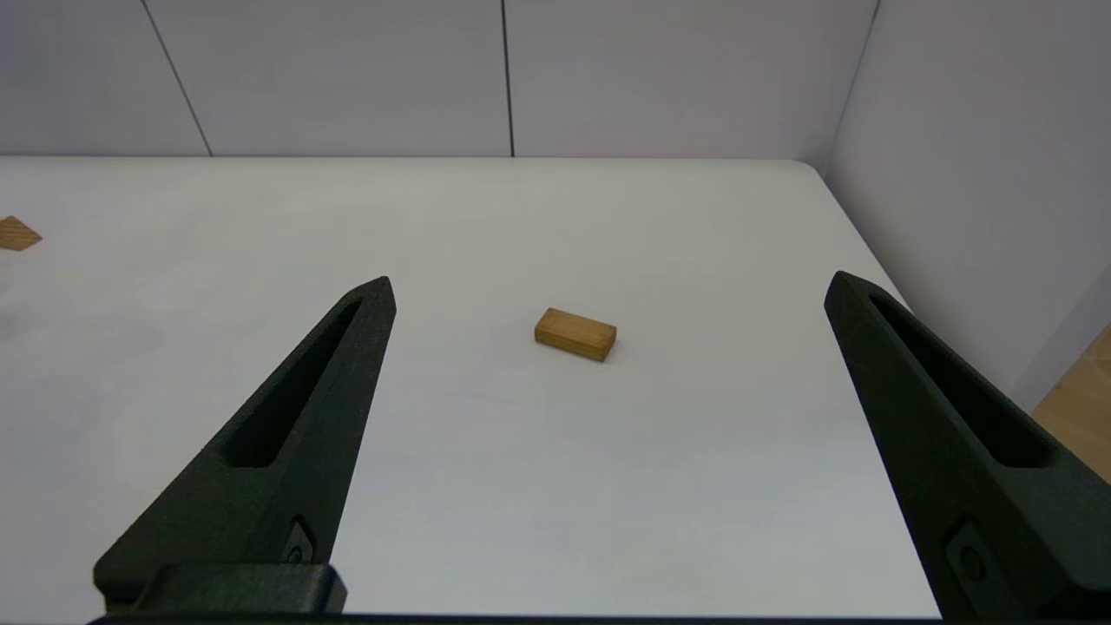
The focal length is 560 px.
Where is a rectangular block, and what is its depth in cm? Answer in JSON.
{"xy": [576, 333], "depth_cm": 43.6}
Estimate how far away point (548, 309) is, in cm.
45.8
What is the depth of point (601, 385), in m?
0.413
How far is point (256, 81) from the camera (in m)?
0.642
